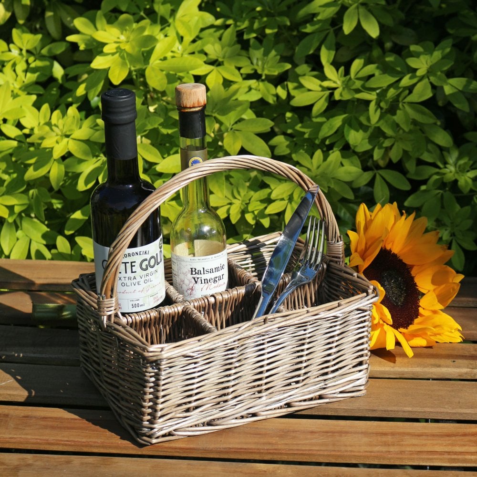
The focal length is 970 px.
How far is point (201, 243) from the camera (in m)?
1.00
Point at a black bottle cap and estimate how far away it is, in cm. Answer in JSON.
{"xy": [119, 106], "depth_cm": 87.2}
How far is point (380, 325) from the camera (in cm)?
102.4
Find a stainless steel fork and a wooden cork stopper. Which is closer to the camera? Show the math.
Stainless steel fork: at (305, 261), depth ≈ 100.6 cm
Wooden cork stopper: at (190, 95), depth ≈ 89.4 cm
Depths: 89.4 < 100.6
Answer: wooden cork stopper
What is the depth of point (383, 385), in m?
0.99
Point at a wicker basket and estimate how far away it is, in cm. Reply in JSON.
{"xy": [223, 337], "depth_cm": 87.8}
